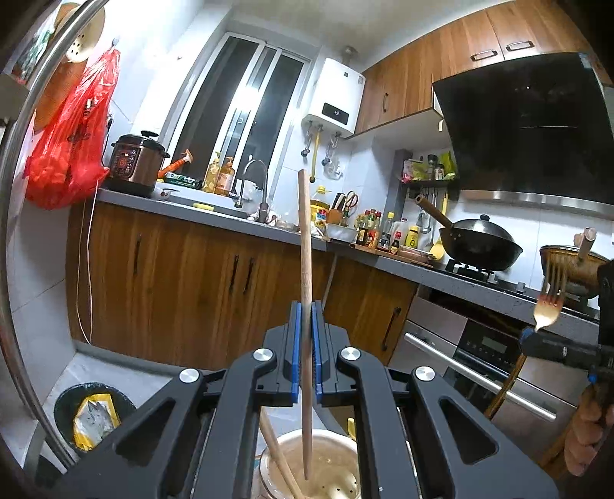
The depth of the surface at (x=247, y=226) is 34.6 inches.
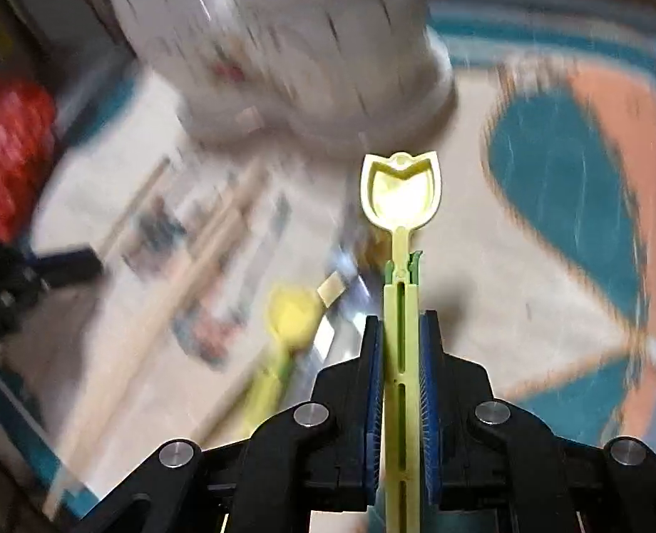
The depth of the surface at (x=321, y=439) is 3.1 inches.
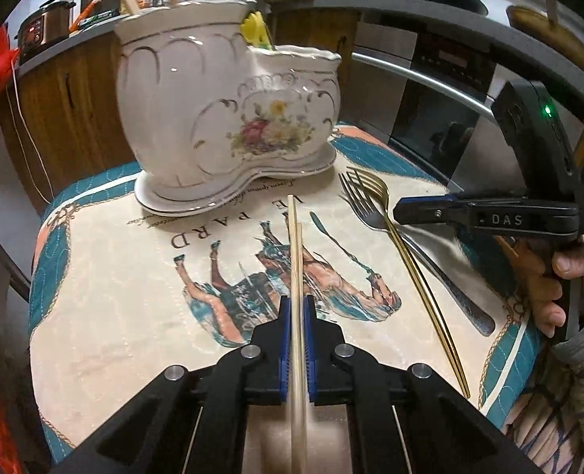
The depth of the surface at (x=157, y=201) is 6.2 inches.
